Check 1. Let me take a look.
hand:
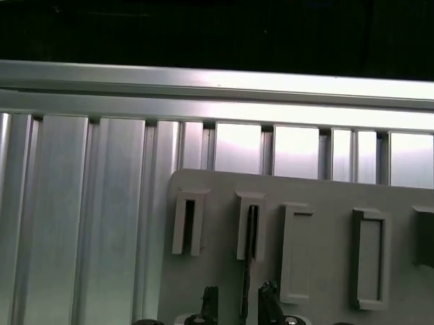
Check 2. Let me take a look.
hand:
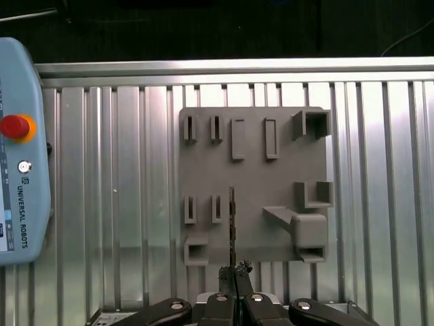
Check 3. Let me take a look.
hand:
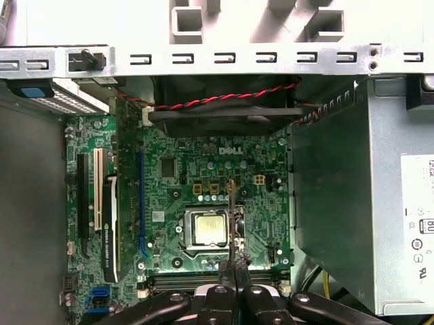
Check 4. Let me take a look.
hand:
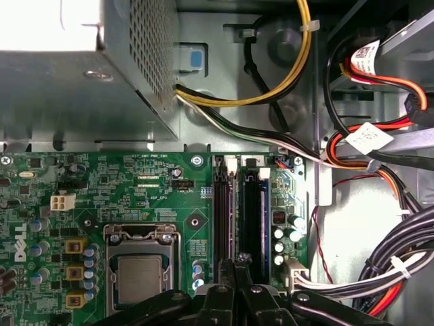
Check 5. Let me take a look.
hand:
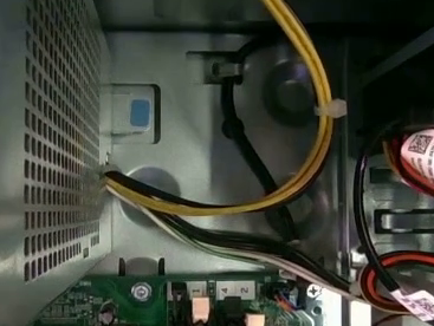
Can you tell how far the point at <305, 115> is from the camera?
218 mm
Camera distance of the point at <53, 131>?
96 mm
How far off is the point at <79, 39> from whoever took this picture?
127 mm
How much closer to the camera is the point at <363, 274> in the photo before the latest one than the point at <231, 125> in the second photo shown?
214 mm
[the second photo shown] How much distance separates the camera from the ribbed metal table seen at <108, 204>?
377 mm
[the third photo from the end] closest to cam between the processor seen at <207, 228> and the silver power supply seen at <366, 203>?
the silver power supply
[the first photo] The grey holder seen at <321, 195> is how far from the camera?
183 mm
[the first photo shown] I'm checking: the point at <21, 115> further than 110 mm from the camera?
yes
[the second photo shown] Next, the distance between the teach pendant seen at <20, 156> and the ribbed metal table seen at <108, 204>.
125 mm
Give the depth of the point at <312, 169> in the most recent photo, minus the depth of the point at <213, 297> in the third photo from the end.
50 mm
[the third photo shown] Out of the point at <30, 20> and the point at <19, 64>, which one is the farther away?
the point at <30, 20>
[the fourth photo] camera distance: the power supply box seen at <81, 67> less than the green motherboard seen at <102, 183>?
yes
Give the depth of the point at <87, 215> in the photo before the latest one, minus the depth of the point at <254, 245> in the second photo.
-186 mm
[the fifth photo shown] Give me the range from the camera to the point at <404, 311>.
181 mm
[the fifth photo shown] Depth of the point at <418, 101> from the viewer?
171 mm
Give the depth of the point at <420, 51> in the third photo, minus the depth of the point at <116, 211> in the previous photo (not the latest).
-43 mm
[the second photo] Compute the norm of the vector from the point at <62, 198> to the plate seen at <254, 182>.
270 mm
